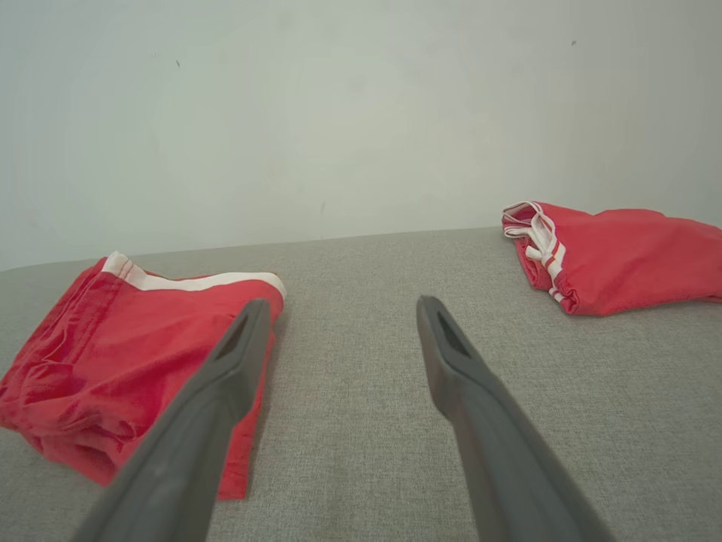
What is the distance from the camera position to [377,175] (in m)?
0.623

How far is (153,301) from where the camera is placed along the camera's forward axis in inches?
10.50

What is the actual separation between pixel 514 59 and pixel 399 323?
0.464 meters

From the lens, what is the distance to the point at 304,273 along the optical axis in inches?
15.23

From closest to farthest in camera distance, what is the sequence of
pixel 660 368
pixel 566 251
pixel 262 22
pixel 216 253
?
pixel 660 368 → pixel 566 251 → pixel 216 253 → pixel 262 22

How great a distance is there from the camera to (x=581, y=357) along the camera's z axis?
0.799ft

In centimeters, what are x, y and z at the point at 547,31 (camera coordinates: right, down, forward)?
(25.8, -33.1, 52.7)

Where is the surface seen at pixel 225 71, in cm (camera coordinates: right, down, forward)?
(-20.6, -30.2, 57.8)

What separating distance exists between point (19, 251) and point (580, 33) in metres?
1.057

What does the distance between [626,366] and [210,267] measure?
0.391 metres

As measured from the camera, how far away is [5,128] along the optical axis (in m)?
0.631

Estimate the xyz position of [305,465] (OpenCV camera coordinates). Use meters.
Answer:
(-0.030, 0.107, 0.194)

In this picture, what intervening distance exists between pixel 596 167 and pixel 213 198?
2.081 ft

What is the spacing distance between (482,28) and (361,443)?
1.870 ft

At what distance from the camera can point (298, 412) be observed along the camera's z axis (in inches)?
8.85

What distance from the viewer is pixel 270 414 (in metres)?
0.225

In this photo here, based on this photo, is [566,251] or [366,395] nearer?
[366,395]

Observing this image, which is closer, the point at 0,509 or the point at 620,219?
the point at 0,509

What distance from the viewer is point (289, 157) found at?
622 millimetres

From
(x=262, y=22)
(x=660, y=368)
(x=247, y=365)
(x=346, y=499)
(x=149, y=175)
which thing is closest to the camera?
(x=247, y=365)

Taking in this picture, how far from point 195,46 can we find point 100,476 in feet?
1.957

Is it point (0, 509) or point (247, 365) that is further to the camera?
point (0, 509)

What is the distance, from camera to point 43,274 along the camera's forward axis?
44.7 cm
